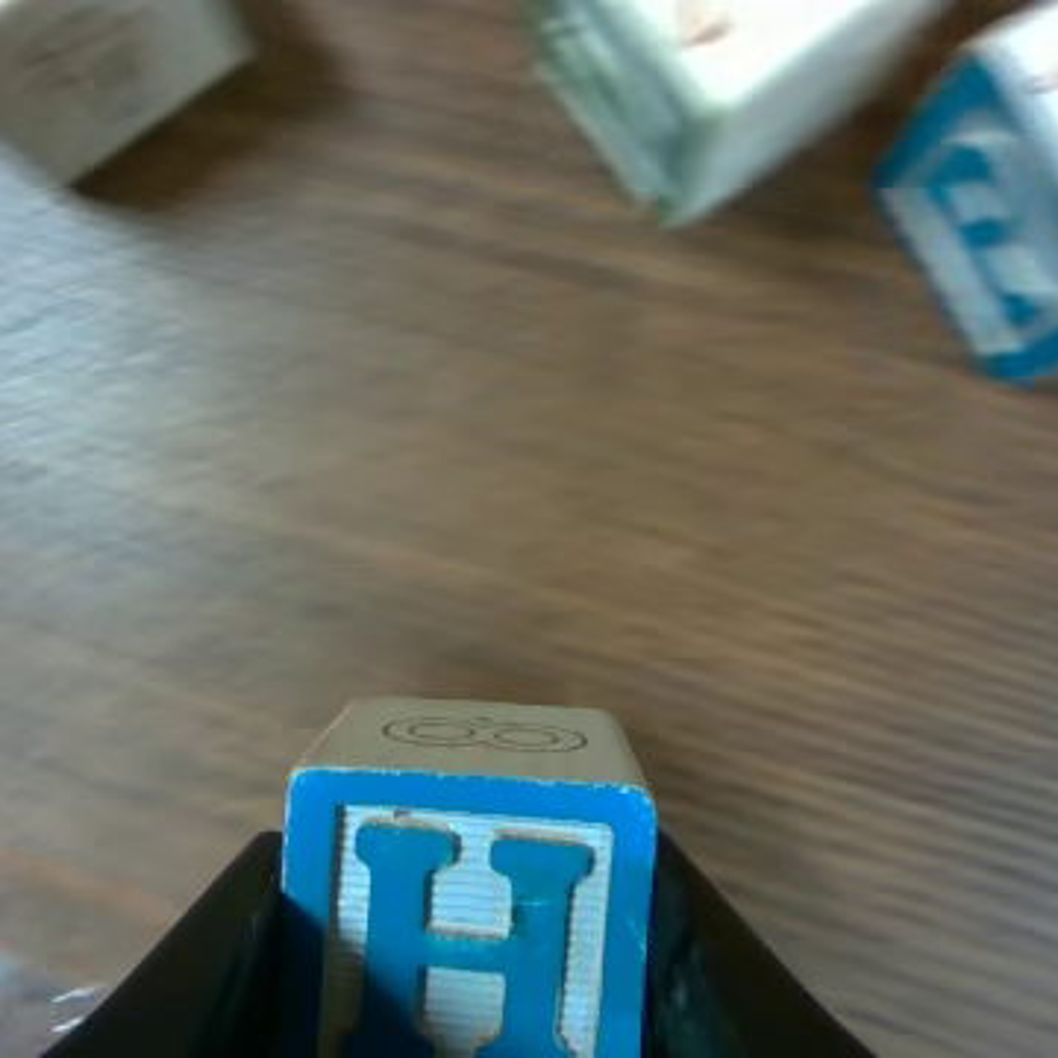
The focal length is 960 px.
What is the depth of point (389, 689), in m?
0.115
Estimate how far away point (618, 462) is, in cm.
11.4
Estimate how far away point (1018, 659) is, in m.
0.108
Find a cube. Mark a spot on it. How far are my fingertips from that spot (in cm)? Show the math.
Where the fingertips would meet: at (458, 877), depth ≈ 9.5 cm
Cube: at (474, 821), depth ≈ 7.7 cm
Forward = object depth - fingertip depth = 7.7 - 9.5 = -1.8 cm
Right of the fingertips ≈ 0.1 cm
Down from the fingertips ≈ -1.1 cm
Distance = √(forward² + right² + down²) = √((-1.8)² + 0.1² + (-1.1)²) = 2.1 cm
